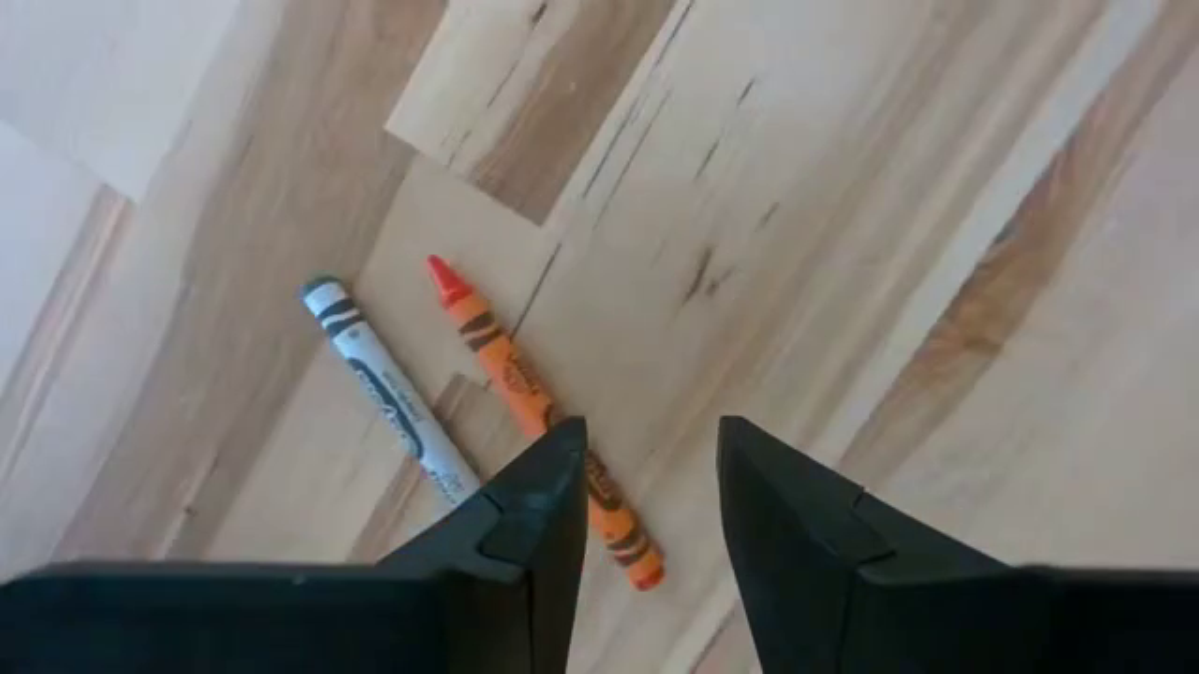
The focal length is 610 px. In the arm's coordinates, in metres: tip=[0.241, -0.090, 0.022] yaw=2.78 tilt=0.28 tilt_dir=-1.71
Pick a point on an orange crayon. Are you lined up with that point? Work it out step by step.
Orange crayon: pixel (613, 521)
Going straight down, the gripper lands at: (656, 410)
Gap right in the picture ≈ -0.010 m
Gap up in the picture ≈ -0.026 m
Picture right, in the arm's axes = (cos(yaw), sin(yaw)) = (cos(2.78), sin(2.78)) = (-0.935, 0.354)
Picture up, in the arm's axes = (-sin(yaw), cos(yaw)) = (-0.354, -0.935)
Move = gap right · picture right + gap up · picture up = -0.010 · (-0.935, 0.354) + (-0.026) · (-0.354, -0.935) = (0.019, 0.021) m
New position = tip + move = (0.241, -0.090) + (0.019, 0.021) = (0.260, -0.069) m
Distance to move = √(0.019² + 0.021²) = 0.028 m
Lined up (within 0.02 m)? 0.028 ≥ 0.02, so no
